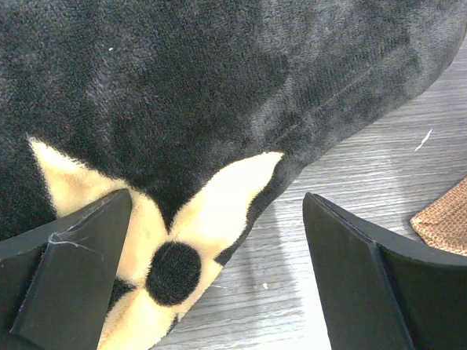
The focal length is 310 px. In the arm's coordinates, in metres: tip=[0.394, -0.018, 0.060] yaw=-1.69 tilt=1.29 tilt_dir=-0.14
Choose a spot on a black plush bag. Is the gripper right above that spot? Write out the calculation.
Black plush bag: pixel (206, 76)
Where the gripper would land: (215, 202)
Offset right in the picture ~ -0.007 m
Offset up in the picture ~ 0.039 m
Picture right, in the arm's axes = (cos(yaw), sin(yaw)) = (cos(-1.69), sin(-1.69)) = (-0.119, -0.993)
Picture up, in the arm's axes = (-sin(yaw), cos(yaw)) = (0.993, -0.119)
Move = offset right * picture right + offset up * picture up = -0.007 * (-0.119, -0.993) + 0.039 * (0.993, -0.119) = (0.040, 0.002) m
Target = tip + move = (0.394, -0.018) + (0.040, 0.002) = (0.434, -0.016) m
Length of the move = sqrt(0.040**2 + 0.002**2) = 0.040 m
Lined up (within 0.02 m)? 0.040 >= 0.02, so no
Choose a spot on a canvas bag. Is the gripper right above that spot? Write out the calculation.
Canvas bag: pixel (450, 226)
Where the gripper would land: (215, 202)
Offset right in the picture ~ 0.156 m
Offset up in the picture ~ -0.004 m
Picture right, in the arm's axes = (cos(yaw), sin(yaw)) = (cos(-1.69), sin(-1.69)) = (-0.119, -0.993)
Picture up, in the arm's axes = (-sin(yaw), cos(yaw)) = (0.993, -0.119)
Move = offset right * picture right + offset up * picture up = 0.156 * (-0.119, -0.993) + (-0.004) * (0.993, -0.119) = (-0.023, -0.154) m
Target = tip + move = (0.394, -0.018) + (-0.023, -0.154) = (0.371, -0.172) m
Length of the move = sqrt((-0.023)**2 + (-0.154)**2) = 0.156 m
Lined up (within 0.02 m)? 0.156 >= 0.02, so no
